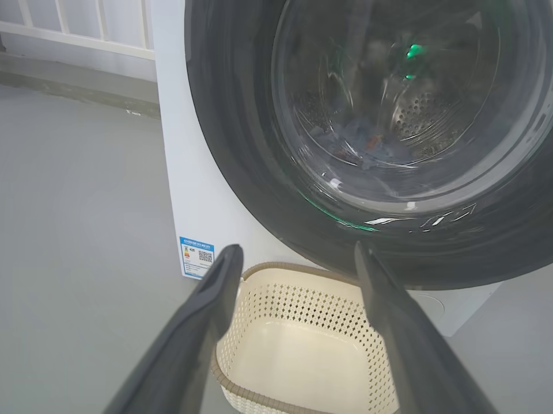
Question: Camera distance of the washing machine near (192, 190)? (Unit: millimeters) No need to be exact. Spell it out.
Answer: four hundred forty-two millimetres

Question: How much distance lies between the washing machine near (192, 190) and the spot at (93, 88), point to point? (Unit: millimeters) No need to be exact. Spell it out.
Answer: eight hundred twenty-five millimetres

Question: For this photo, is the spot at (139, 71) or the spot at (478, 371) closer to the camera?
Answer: the spot at (478, 371)

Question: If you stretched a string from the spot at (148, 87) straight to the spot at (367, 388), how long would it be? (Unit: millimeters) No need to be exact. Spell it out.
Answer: one thousand one hundred twenty-six millimetres

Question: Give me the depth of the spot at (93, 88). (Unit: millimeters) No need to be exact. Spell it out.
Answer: nine hundred eighty-eight millimetres

